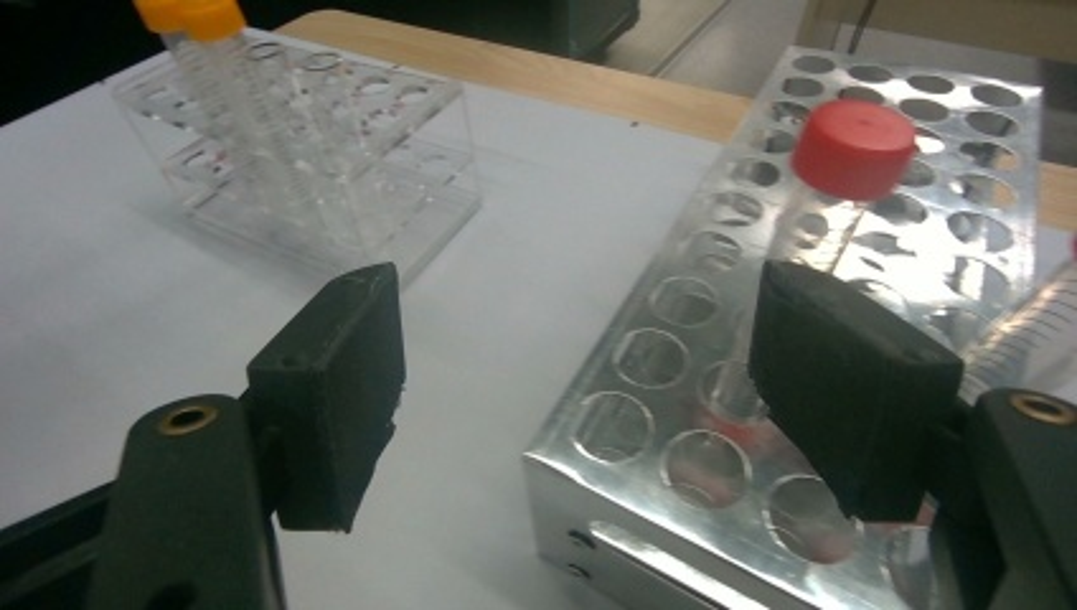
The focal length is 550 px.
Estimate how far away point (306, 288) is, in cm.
27.5
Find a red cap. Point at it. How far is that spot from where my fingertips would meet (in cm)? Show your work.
Where the fingertips would meet: pixel (581, 337), depth ≈ 11.2 cm
Red cap: pixel (854, 151), depth ≈ 10.3 cm
Forward = object depth − fingertip depth = 10.3 − 11.2 = -0.9 cm
Right of the fingertips ≈ 5.1 cm
Down from the fingertips ≈ -3.5 cm
Distance = √(forward² + right² + down²) = √((-0.9)² + 5.1² + (-3.5)²) = 6.3 cm
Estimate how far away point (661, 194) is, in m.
0.310
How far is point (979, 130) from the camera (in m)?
0.207
